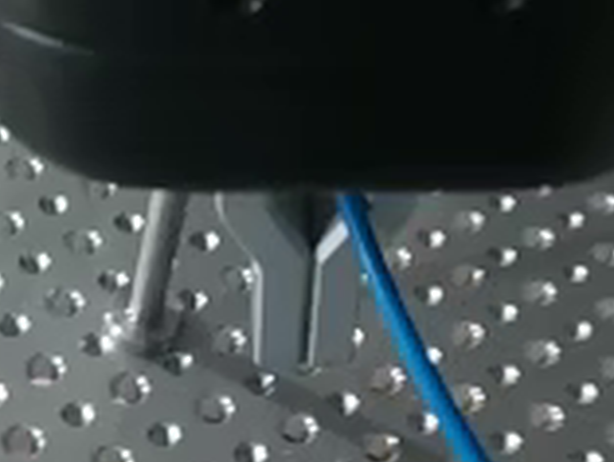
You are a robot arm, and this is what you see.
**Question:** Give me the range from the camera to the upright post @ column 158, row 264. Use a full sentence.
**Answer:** From the viewpoint of this photo, the upright post @ column 158, row 264 is 10.3in away.

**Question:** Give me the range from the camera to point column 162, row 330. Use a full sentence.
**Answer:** From the viewpoint of this photo, point column 162, row 330 is 11.1in away.

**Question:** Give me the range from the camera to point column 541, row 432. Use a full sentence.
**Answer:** From the viewpoint of this photo, point column 541, row 432 is 11.5in away.

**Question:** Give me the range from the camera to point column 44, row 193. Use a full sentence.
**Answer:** From the viewpoint of this photo, point column 44, row 193 is 11.9in away.

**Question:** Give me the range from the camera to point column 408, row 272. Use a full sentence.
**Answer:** From the viewpoint of this photo, point column 408, row 272 is 12.4in away.

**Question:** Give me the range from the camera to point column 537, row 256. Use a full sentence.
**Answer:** From the viewpoint of this photo, point column 537, row 256 is 13.0in away.

